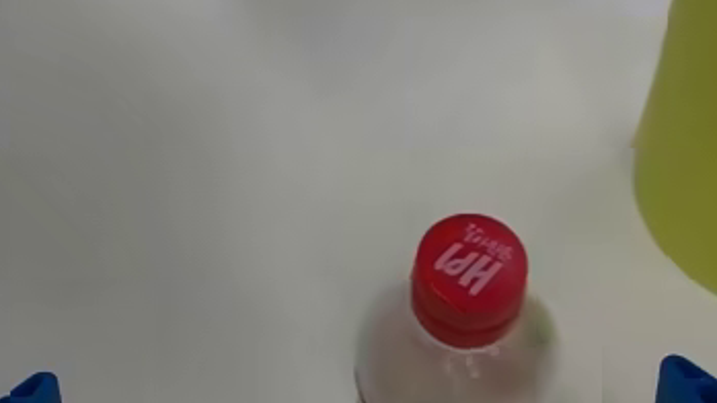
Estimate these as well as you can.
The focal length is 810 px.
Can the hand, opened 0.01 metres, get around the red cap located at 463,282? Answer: no
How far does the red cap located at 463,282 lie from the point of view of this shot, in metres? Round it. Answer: ~0.21 metres
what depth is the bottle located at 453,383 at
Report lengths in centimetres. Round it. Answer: ~23 centimetres
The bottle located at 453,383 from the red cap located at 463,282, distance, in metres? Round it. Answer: ~0.04 metres
